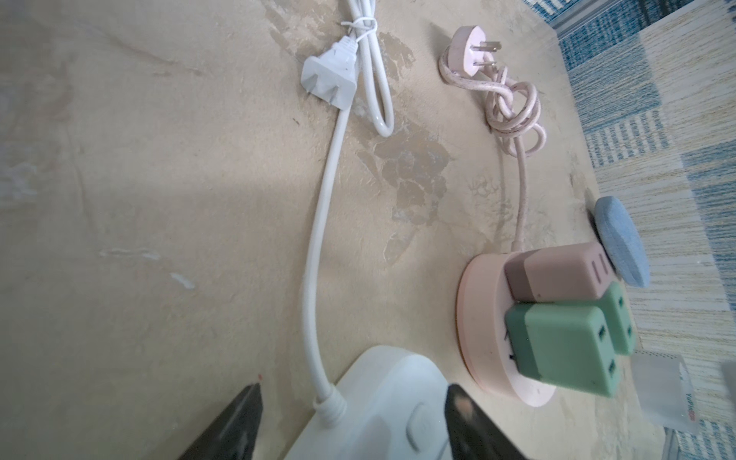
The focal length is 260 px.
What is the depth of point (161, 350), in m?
0.095
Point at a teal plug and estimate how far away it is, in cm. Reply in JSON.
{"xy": [611, 304], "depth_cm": 16.2}
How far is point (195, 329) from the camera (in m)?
0.102
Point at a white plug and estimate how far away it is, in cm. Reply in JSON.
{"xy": [328, 72], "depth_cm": 14.6}
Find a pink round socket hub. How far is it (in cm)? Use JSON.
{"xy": [487, 301], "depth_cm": 17.2}
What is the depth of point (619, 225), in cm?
39.2
